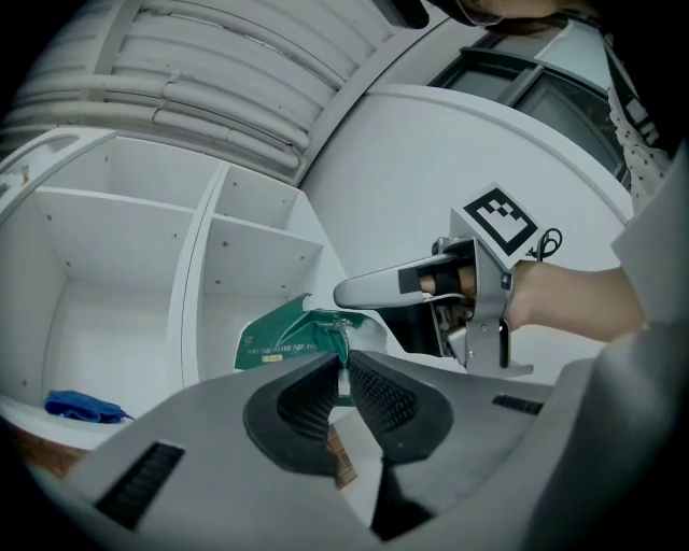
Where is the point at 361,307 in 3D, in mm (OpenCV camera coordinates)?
(16, 30, 141)

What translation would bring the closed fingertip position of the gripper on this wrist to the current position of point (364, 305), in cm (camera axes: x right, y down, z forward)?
(1.0, -2.6, 2.9)

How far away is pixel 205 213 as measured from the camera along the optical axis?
0.731 feet

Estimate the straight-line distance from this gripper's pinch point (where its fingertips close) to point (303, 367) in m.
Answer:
0.042

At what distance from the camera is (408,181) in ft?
2.019

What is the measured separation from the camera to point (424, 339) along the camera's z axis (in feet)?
0.482

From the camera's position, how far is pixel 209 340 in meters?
0.293

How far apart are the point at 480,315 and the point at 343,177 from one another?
41.31 inches

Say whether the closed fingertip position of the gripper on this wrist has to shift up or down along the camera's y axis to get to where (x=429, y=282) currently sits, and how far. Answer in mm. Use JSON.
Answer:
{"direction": "up", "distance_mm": 46}

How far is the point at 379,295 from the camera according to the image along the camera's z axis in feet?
0.431

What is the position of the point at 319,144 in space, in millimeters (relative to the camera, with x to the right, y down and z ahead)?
(-194, -1026, 1086)

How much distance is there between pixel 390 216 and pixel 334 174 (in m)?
0.600

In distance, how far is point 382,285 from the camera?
131mm

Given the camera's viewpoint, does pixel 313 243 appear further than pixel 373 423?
Yes

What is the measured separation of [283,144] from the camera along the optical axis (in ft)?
3.684

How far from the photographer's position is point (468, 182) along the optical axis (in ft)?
1.449

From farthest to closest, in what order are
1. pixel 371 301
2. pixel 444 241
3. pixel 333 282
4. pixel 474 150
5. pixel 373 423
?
pixel 474 150
pixel 333 282
pixel 444 241
pixel 371 301
pixel 373 423

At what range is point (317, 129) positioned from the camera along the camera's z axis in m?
1.024

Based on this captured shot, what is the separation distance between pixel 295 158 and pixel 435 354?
4.173ft

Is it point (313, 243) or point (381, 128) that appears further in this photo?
point (381, 128)

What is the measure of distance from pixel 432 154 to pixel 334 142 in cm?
87.1

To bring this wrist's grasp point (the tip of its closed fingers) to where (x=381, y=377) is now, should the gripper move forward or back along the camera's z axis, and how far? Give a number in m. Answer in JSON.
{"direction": "back", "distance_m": 0.033}

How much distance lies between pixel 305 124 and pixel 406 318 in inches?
64.46

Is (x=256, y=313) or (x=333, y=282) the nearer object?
(x=333, y=282)

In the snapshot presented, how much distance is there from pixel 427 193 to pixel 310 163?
1052mm

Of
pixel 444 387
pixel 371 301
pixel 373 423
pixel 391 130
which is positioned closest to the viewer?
pixel 444 387

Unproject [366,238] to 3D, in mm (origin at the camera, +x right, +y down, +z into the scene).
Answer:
(108, -167, 752)
